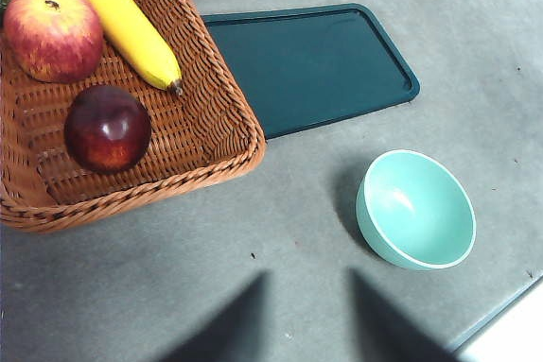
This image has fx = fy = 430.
Query: To move the red-and-yellow apple seen at column 53, row 32 onto the spot where the dark maroon plum seen at column 107, row 129 is, which way and how far in camera left/right, up/down and forward/back?
Result: 1.9 inches to the right, then 2.9 inches down, then 0.6 inches back
Query: Is the dark tray seen at column 303, row 63 a place that the dark maroon plum reaches by moving closer to the camera or farther from the camera?
Result: Farther
Query: Is the brown wicker basket seen at column 213, row 92 left or right of the fingertips from this viewpoint?
Result: Left
